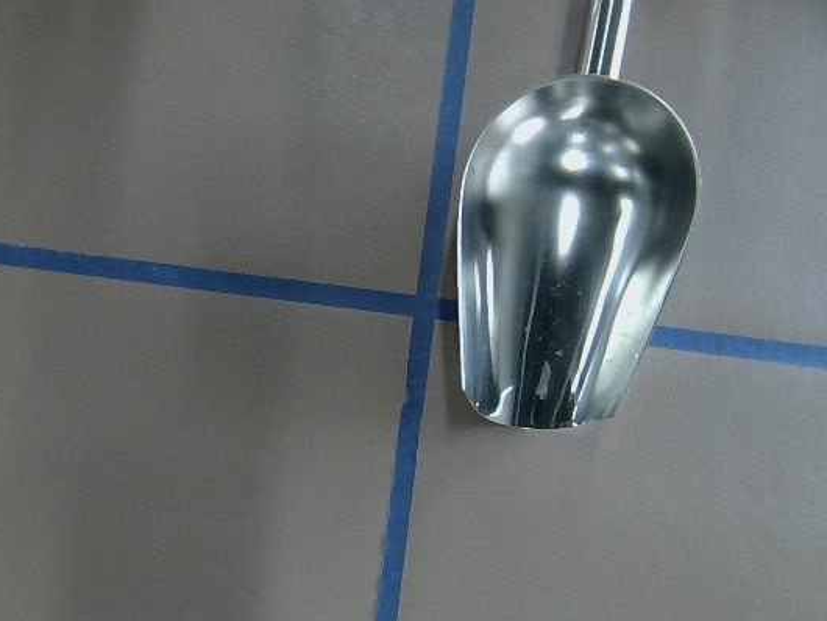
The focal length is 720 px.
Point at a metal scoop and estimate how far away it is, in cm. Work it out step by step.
Location: (579, 194)
Endpoints: (463, 182), (682, 246)
Size in pixels = √((682 − 463)² + (246 − 182)²) = 228 px
Real size ≈ 9.6 cm
Depth = focal length × real size ÷ size in pixels = 720 × 9.6 ÷ 228 = 30.3 cm
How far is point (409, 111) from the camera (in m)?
0.337
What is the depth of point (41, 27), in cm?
33.8
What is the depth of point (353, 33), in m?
0.339
